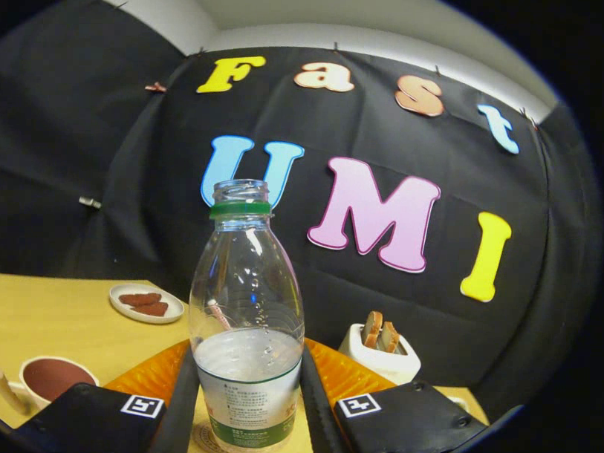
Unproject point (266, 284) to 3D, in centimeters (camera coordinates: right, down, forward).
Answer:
(-1.5, 2.9, 10.5)

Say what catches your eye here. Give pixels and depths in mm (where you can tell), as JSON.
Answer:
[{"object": "uncapped clear plastic bottle", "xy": [247, 313]}, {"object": "round coaster", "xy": [215, 440]}, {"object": "small white plate", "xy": [146, 303], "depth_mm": 501}, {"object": "white toaster", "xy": [380, 354], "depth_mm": 276}]

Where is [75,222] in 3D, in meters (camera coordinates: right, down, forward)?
(-0.969, -0.043, 0.717)

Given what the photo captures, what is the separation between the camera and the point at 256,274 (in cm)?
10.4

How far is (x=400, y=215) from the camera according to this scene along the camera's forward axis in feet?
2.046

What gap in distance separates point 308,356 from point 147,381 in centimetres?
8.4

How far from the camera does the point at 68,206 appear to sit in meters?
0.674

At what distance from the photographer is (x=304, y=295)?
609mm

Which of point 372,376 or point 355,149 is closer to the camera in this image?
point 372,376

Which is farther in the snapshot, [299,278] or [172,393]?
[299,278]

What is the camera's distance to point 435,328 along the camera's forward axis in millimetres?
539

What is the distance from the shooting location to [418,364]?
0.264 meters

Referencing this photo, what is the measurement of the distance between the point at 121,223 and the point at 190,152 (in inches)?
17.76

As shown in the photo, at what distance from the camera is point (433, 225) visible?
608mm

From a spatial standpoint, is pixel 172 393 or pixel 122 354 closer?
pixel 172 393

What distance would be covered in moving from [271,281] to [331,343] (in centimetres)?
57.1

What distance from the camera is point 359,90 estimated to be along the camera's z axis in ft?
2.495

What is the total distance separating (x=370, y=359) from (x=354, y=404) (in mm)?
246
